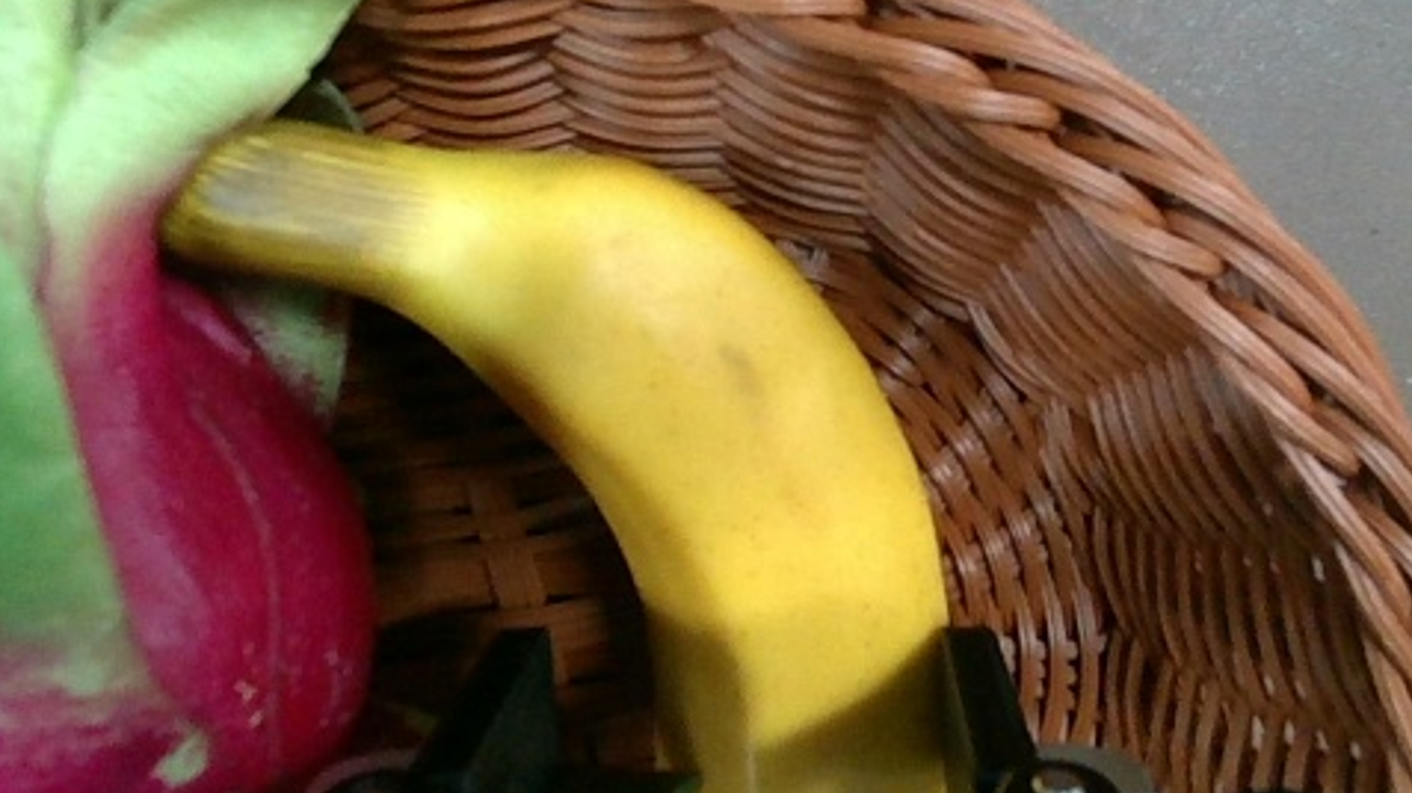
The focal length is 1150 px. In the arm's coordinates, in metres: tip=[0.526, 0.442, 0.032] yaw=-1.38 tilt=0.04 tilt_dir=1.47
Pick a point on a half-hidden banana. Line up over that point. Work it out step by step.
Half-hidden banana: at (726, 468)
Where the gripper would land: (742, 684)
Gap right in the image ≈ 0.002 m
Gap up in the image ≈ 0.040 m
Image right, in the arm's axes = (cos(yaw), sin(yaw)) = (cos(-1.38), sin(-1.38)) = (0.190, -0.982)
Image up, in the arm's axes = (-sin(yaw), cos(yaw)) = (0.982, 0.190)
Move = gap right × image right + gap up × image up = 0.002 × (0.190, -0.982) + 0.040 × (0.982, 0.190) = (0.040, 0.006) m
Goal = tip + move = (0.526, 0.442) + (0.040, 0.006) = (0.566, 0.448) m
Distance to move = √(0.040² + 0.006²) = 0.040 m
Already lined up (within 0.02 m)? 0.040 ≥ 0.02, so no
